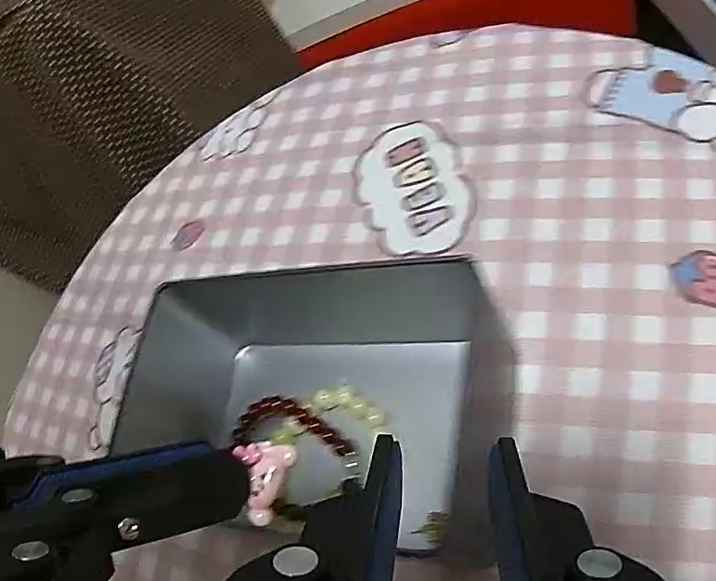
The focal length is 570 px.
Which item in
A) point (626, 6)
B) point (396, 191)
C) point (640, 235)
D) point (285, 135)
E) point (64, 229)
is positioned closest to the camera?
point (640, 235)

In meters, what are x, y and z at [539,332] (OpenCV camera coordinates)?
(0.074, 0.017, 0.227)

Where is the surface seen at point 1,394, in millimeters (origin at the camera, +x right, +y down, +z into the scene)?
(-600, 163, 812)

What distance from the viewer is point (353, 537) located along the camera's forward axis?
8.7 centimetres

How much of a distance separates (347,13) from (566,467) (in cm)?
106.0

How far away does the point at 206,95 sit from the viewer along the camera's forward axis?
76.9 cm

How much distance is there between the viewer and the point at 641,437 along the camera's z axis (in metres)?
0.188

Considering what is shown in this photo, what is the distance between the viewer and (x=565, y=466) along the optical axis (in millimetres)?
196

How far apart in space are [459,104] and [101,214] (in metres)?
0.656

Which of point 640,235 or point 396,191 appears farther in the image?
point 396,191

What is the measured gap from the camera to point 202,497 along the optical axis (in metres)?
0.128

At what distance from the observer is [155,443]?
0.230 m

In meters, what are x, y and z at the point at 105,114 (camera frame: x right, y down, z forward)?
(-0.323, -0.220, 0.653)

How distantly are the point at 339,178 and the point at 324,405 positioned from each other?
0.137m

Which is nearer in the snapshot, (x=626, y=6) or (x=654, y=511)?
(x=654, y=511)

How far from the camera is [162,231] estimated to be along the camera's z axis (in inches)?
14.92

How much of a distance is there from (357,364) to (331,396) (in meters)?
0.020

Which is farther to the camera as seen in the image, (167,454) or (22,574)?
(167,454)

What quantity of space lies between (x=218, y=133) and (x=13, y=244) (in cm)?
68.4

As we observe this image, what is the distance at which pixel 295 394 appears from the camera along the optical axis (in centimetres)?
26.3

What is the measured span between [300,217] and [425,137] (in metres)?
0.083

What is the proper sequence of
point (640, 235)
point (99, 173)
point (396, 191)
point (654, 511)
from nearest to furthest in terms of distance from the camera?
point (654, 511) < point (640, 235) < point (396, 191) < point (99, 173)

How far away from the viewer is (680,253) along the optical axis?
0.215 m
